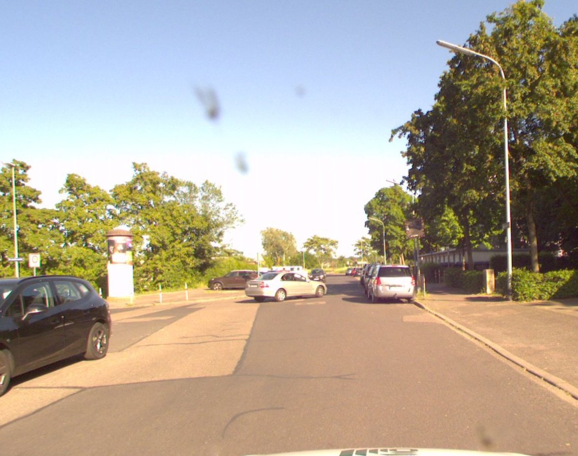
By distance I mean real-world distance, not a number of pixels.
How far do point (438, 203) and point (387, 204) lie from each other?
4732 cm

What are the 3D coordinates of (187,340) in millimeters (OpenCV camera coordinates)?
(-1980, 2294, 10186)

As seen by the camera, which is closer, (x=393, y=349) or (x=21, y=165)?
(x=393, y=349)

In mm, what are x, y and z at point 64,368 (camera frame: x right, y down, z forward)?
(-3379, 2182, 8031)

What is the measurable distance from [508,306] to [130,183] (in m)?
32.1

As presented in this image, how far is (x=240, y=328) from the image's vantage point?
464 inches

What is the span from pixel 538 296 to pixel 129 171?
1282 inches

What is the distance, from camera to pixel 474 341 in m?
8.19

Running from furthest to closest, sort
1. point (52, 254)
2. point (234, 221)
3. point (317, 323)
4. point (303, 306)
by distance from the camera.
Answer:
point (234, 221) > point (52, 254) > point (303, 306) > point (317, 323)

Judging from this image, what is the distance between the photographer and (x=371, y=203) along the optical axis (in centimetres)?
7578

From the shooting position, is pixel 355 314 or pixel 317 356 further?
pixel 355 314

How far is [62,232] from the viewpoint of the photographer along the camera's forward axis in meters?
37.9

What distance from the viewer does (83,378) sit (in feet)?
23.8

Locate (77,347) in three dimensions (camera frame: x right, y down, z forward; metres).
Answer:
(-3.63, 2.11, 9.17)

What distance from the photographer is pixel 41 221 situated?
123 feet

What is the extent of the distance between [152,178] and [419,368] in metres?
35.9

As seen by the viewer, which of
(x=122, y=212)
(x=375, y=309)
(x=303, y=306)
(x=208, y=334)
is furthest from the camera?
(x=122, y=212)

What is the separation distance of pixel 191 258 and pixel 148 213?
4795 mm

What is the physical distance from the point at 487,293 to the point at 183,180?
34765 mm

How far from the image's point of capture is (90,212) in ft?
123

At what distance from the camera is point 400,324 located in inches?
425

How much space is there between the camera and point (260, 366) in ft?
23.2
